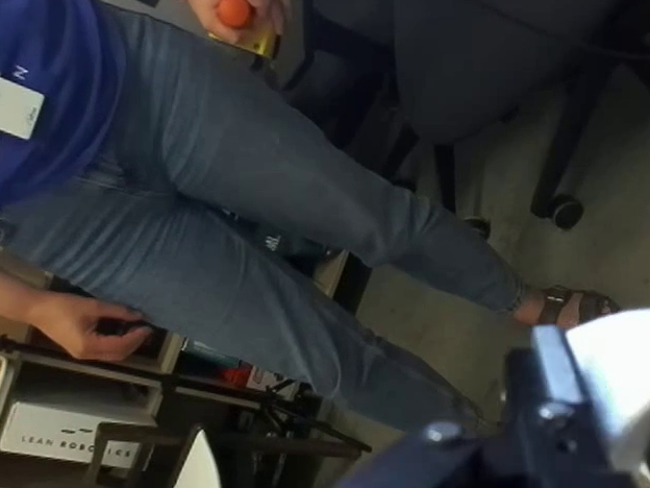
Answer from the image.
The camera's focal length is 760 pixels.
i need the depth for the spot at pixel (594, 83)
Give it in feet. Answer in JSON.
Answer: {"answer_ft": 5.3}
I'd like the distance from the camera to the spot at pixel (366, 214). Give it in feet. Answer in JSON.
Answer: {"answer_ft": 3.8}
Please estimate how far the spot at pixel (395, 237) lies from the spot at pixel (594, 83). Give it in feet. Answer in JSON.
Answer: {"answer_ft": 2.4}
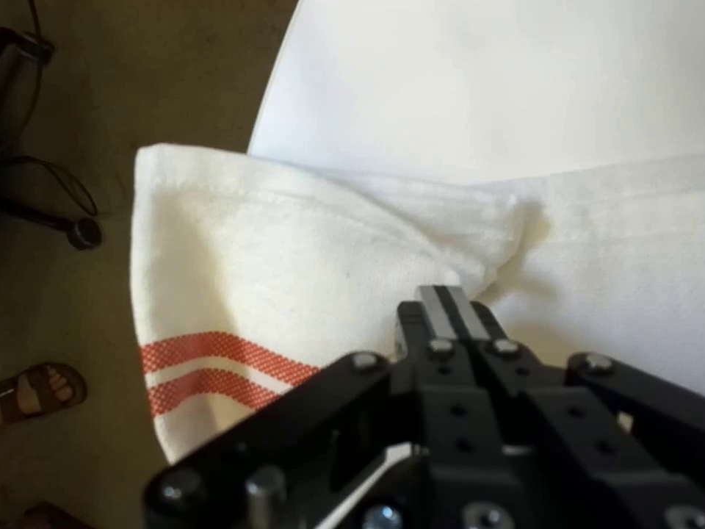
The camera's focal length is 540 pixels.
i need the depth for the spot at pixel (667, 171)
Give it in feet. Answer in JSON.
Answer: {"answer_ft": 0.6}
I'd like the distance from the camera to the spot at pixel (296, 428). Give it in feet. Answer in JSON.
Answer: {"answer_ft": 0.3}
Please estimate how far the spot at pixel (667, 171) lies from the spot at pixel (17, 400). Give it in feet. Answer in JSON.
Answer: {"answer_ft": 4.7}
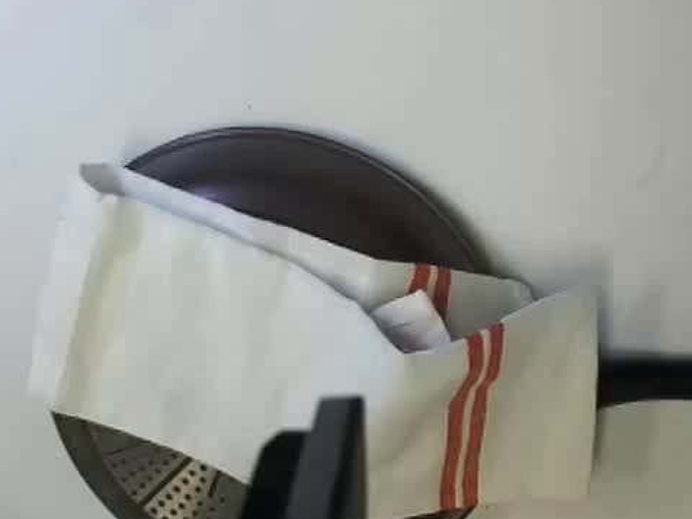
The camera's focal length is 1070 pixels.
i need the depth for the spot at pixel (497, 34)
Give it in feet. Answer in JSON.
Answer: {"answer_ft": 2.0}
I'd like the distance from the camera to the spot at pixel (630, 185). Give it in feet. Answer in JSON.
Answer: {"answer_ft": 2.0}
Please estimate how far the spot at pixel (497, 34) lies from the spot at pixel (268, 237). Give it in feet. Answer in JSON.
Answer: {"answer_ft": 0.6}
